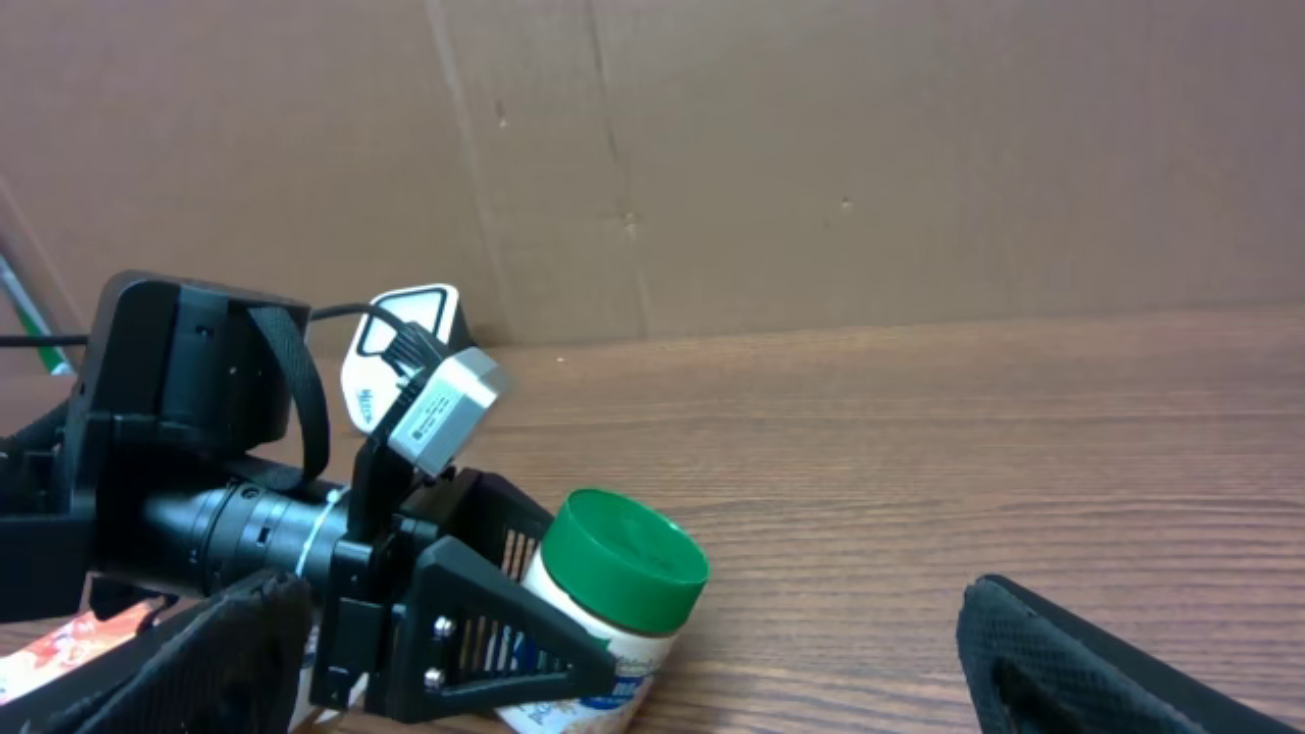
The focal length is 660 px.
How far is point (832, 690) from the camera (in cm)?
28.2
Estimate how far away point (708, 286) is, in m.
0.622
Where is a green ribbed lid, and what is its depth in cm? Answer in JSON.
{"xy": [622, 559], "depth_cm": 23.8}
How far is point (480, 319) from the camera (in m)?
0.697
